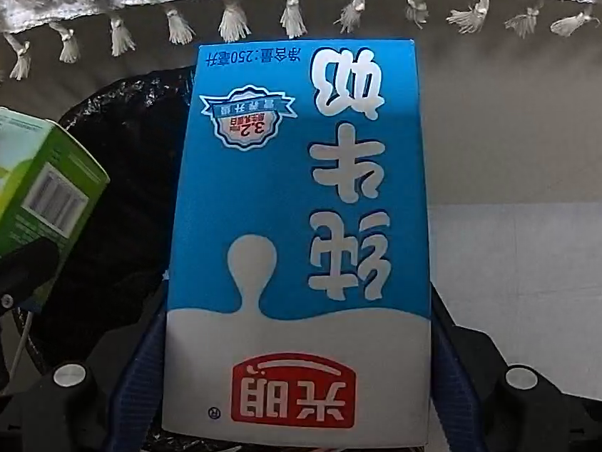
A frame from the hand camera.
**Tell me how wide the blue milk carton is.**
roughly 6.1cm

**Measure the blue milk carton @ (304, 230) to the green box @ (18, 194), straight line.**
roughly 11.8cm

**Please report the distance between the lens and the green box.**
roughly 14.5cm

